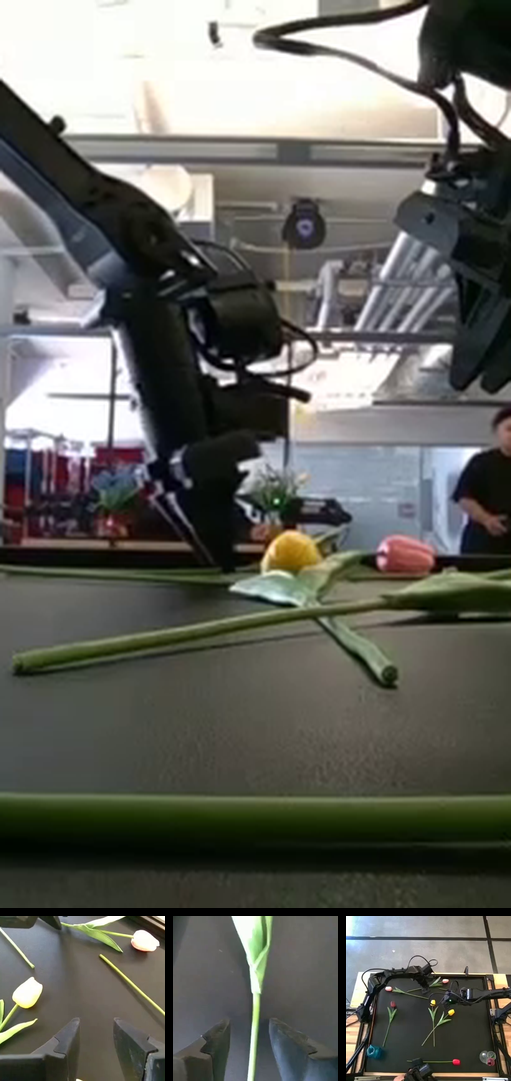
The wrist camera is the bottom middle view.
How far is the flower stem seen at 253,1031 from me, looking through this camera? 4.2 in
